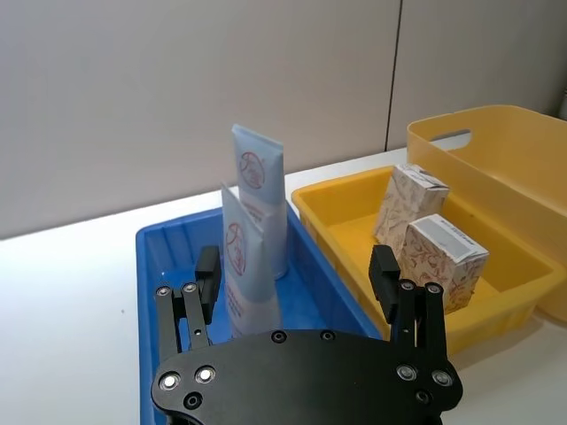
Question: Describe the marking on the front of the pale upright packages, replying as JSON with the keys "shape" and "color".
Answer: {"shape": "circle", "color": "red"}

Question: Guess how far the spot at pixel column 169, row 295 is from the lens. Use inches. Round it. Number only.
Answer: 6

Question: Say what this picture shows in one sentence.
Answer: A black gripper is positioned above a white surface holding a blue bin with two pale tube-like packages and a yellow bin with two patterned boxes.

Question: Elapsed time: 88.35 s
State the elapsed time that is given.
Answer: The elapsed time is 88.35 s.

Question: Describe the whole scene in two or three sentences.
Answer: A blue bin and a yellow bin sit side by side on a white surface, with another yellow container at the right and a plain light wall behind. Two pale upright packages with red markings stand in the blue bin, and two small patterned boxes lie in the yellow one. The black fingers of a gripper reach in from the bottom of the view.

